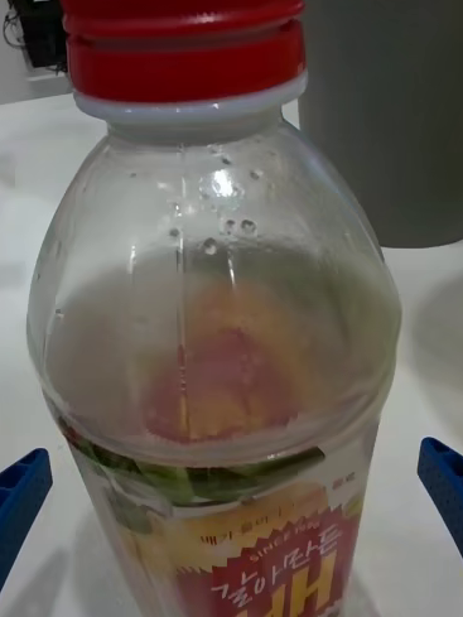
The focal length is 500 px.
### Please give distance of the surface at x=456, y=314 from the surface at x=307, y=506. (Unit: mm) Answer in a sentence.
A straight line from the surface at x=456, y=314 to the surface at x=307, y=506 would be 266mm long.

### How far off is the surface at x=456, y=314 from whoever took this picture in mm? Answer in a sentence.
The estimated depth of the surface at x=456, y=314 from the camera is 319mm.

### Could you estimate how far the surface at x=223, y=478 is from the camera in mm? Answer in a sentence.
The surface at x=223, y=478 has a depth from the camera of 75mm.

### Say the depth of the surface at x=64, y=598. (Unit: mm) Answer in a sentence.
The surface at x=64, y=598 lies at roughly 191mm from the camera.

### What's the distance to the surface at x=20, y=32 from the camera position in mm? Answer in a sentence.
Measured from the camera, the surface at x=20, y=32 is 2279mm away.

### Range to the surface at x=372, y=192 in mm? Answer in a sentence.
The estimated depth of the surface at x=372, y=192 from the camera is 363mm.

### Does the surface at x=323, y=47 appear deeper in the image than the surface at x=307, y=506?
yes

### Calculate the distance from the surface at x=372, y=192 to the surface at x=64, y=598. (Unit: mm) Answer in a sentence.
The straight-line distance between the surface at x=372, y=192 and the surface at x=64, y=598 is 312mm.

